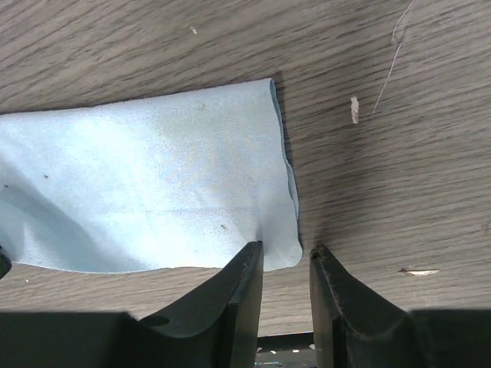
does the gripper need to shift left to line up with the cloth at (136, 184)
yes
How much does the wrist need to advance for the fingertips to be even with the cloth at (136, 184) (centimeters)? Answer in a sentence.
The approach depth from the fingertips to the cloth at (136, 184) is about 2.0 cm.
